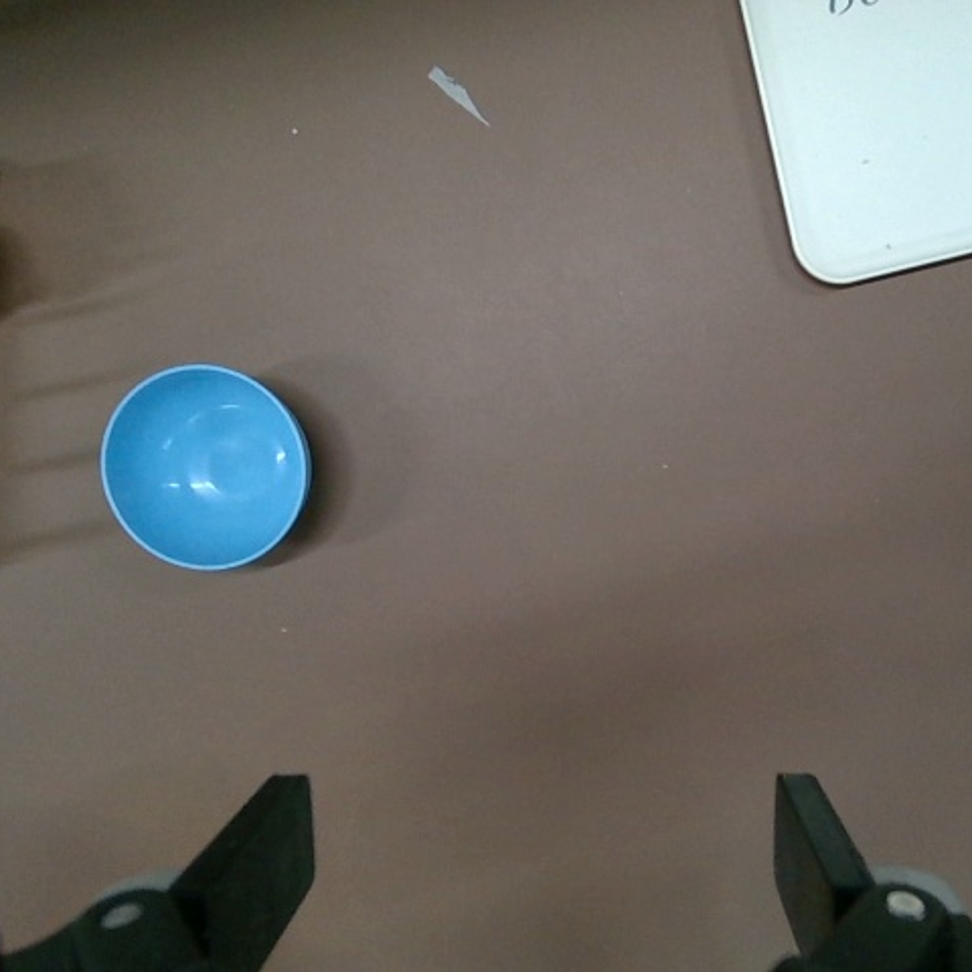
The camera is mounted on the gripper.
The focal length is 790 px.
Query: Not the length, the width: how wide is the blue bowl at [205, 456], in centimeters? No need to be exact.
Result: 13 centimeters
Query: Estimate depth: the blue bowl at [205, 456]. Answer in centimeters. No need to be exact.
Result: 55 centimeters
